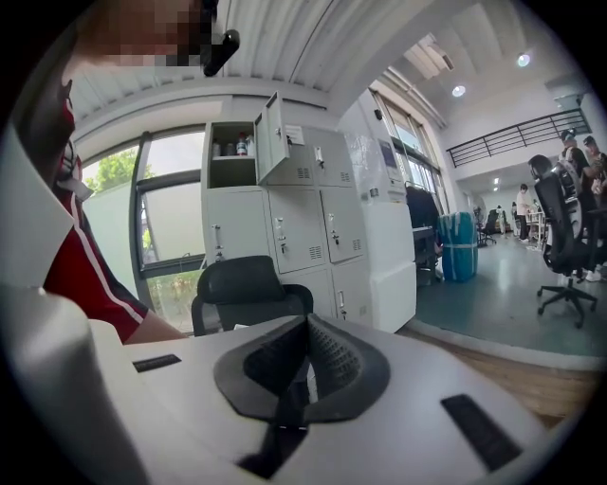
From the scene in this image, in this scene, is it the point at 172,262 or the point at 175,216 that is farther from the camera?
the point at 175,216

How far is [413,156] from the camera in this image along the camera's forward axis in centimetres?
285.3

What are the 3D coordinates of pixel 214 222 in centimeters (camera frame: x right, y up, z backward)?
(-41.9, 10.6, -59.5)

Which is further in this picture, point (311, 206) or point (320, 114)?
point (320, 114)

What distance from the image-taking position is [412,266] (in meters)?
1.060

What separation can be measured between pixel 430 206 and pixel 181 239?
342.3 centimetres

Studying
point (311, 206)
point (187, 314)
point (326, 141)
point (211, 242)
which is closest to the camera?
point (211, 242)

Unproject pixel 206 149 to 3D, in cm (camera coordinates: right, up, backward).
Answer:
(-52.0, 50.2, -58.2)

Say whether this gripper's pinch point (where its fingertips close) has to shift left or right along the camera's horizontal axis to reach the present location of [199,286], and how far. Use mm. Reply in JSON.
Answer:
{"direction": "left", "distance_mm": 422}

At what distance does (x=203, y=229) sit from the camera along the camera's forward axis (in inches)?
22.60

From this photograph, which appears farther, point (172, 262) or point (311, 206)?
point (172, 262)

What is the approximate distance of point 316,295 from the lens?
30.60 inches

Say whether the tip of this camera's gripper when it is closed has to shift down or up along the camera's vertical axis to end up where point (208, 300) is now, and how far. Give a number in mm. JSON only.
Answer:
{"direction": "down", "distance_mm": 177}

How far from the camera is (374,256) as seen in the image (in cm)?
94.7

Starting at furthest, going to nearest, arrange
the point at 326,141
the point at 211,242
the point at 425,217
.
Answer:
1. the point at 425,217
2. the point at 326,141
3. the point at 211,242

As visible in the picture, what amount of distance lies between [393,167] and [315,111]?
138.7 centimetres

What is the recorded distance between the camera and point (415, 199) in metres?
1.889

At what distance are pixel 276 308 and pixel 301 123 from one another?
179.2 centimetres

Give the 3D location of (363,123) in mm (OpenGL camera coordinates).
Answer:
(880, 1851, -1722)

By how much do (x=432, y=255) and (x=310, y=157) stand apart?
201.6 cm

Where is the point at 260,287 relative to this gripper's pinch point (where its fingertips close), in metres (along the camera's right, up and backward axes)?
(-0.164, -0.107, -0.409)

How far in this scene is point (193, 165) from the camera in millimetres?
1178

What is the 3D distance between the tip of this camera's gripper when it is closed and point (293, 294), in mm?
458

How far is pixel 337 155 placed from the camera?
88.6cm

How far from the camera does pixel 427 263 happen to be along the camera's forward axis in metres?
1.803

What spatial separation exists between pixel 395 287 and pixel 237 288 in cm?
104.4

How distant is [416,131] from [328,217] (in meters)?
5.697
